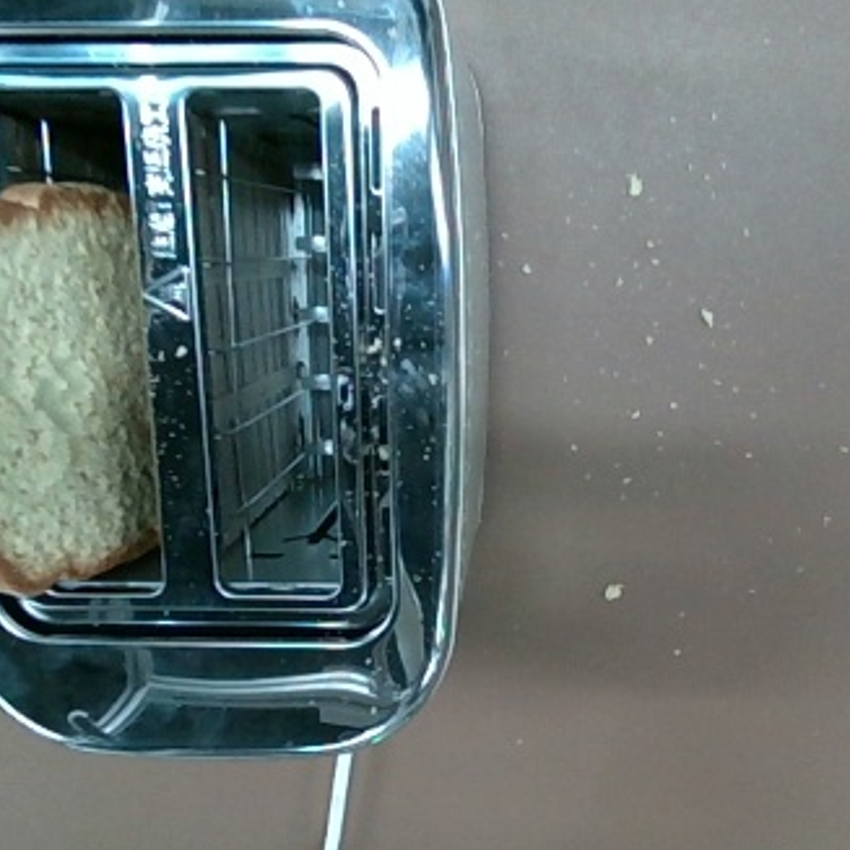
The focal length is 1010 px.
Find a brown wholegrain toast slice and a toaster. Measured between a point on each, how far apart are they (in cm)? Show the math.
Brown wholegrain toast slice: pixel (16, 315), depth ≈ 24.6 cm
Toaster: pixel (211, 42), depth ≈ 25.2 cm
Gap in the image plane ≈ 8.3 cm
Depth gap = 25.2 - 24.6 = 0.6 cm
Distance = sqrt(gap in the image plane^2 + depth gap^2) = sqrt(8.3^2 + 0.6^2) = 8.3 cm
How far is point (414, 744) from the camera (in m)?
0.500
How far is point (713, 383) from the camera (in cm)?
45.4
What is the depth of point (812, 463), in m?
0.462
